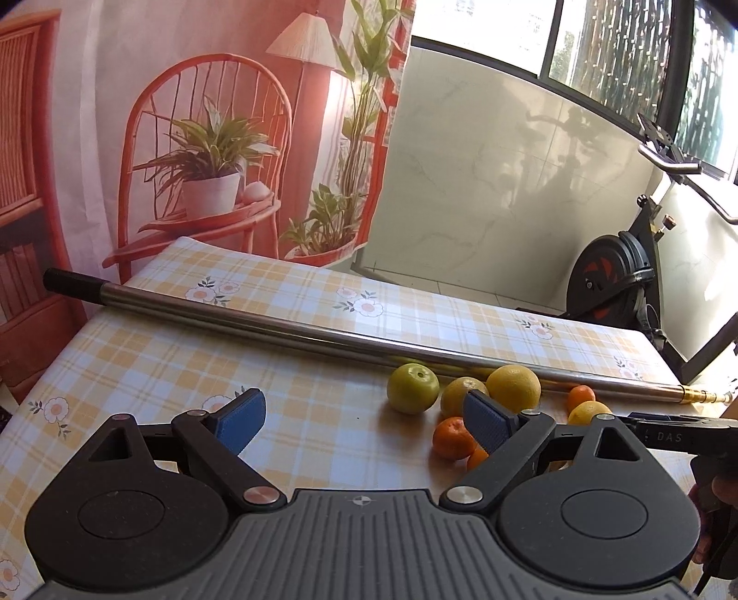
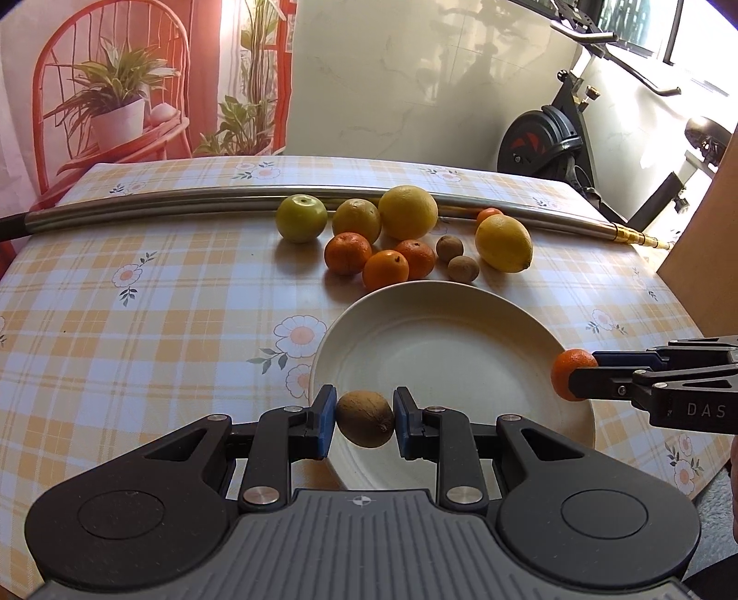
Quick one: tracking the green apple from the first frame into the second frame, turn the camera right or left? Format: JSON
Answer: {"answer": "left"}
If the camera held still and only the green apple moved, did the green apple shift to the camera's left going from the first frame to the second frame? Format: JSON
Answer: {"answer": "yes"}
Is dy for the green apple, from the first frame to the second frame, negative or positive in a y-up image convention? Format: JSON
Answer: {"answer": "positive"}
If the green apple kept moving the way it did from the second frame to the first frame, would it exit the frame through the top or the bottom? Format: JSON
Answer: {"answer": "the bottom"}
